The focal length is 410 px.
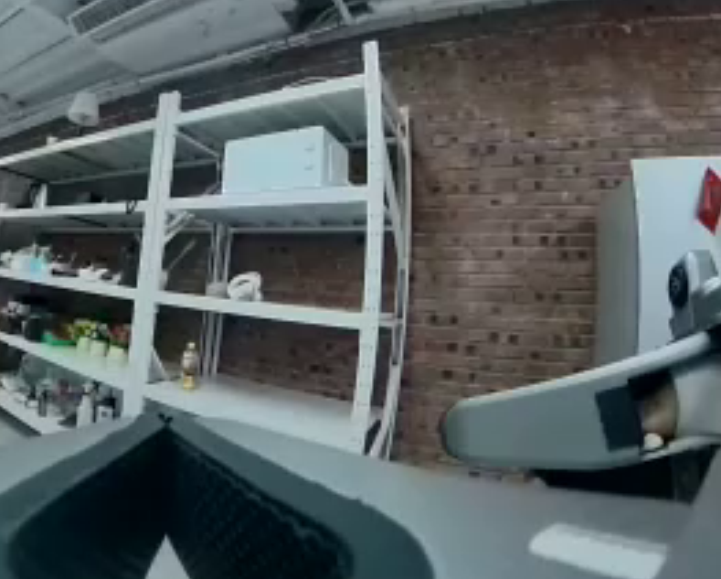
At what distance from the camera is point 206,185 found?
90.27 inches

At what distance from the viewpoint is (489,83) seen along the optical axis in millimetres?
1989

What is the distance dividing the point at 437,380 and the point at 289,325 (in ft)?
2.449

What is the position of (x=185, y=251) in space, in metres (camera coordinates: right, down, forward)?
(-1.003, -0.212, 2.280)

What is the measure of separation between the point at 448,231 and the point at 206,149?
130.4cm

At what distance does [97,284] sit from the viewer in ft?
5.614

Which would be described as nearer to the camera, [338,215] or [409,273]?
[338,215]

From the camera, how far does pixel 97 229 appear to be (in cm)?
245.0

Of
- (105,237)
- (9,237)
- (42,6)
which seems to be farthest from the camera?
(9,237)

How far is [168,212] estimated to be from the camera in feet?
5.451

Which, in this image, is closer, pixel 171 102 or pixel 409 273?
pixel 171 102

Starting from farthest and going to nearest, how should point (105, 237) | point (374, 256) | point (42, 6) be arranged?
1. point (105, 237)
2. point (42, 6)
3. point (374, 256)

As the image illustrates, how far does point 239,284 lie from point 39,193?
164.3 cm

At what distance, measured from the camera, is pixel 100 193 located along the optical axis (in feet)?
8.259

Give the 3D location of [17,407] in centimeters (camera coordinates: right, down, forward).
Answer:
(-189.5, 81.1, 184.5)

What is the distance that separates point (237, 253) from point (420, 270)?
3.140 ft

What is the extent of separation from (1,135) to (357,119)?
399.9cm

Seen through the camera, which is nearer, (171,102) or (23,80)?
(171,102)

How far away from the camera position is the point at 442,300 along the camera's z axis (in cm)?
202.4

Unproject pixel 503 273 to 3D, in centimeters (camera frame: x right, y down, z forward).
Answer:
(62.9, -6.2, 197.6)

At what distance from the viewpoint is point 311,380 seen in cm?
211.6

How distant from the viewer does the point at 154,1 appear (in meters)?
1.653

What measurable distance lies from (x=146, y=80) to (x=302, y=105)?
1.586 meters
